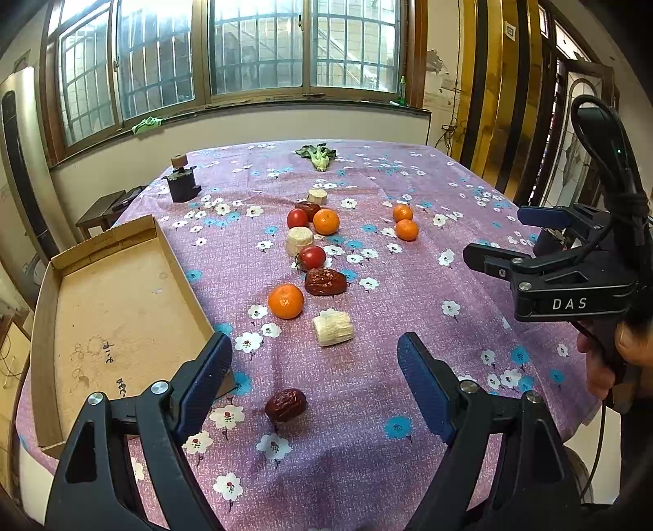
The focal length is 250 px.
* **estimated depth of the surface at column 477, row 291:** 25 centimeters
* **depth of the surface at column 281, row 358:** 21 centimeters
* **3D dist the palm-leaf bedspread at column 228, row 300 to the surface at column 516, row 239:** Palm-leaf bedspread not visible
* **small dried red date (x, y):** column 285, row 404
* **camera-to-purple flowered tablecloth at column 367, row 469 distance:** 13 centimeters
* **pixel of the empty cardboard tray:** column 109, row 310
